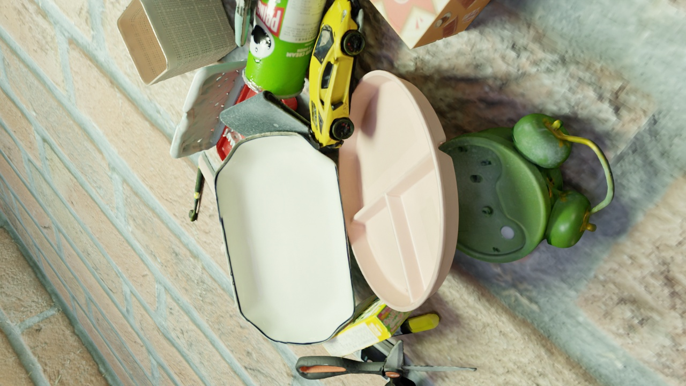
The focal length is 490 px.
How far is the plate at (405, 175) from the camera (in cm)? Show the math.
Opposite edges: (379, 70), (415, 309)
Physical span across the line of sight ≈ 23.5 cm
Span in the image = sqrt((415 - 379)^2 + (309 - 70)^2) = 242 px
Depth = focal length * physical span / span in the image = 490 * 23.5 / 242 = 47.6 cm
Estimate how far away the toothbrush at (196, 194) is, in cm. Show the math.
Opposite edges: (201, 171), (191, 221)
Physical span across the line of sight ≈ 9.3 cm
Span in the image = sqrt((201 - 191)^2 + (221 - 171)^2) = 51 px
Depth = focal length * physical span / span in the image = 490 * 9.3 / 51 = 89.4 cm
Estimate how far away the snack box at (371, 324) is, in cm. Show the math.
Opposite edges: (322, 345), (409, 312)
Physical span across the line of sight ≈ 11.4 cm
Span in the image = sqrt((409 - 322)^2 + (345 - 312)^2) = 93 px
Depth = focal length * physical span / span in the image = 490 * 11.4 / 93 = 60.1 cm
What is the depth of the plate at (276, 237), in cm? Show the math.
Opposite edges: (271, 132), (303, 344)
Physical span across the line of sight ≈ 26.2 cm
Span in the image = sqrt((303 - 271)^2 + (344 - 132)^2) = 214 px
Depth = focal length * physical span / span in the image = 490 * 26.2 / 214 = 60.0 cm
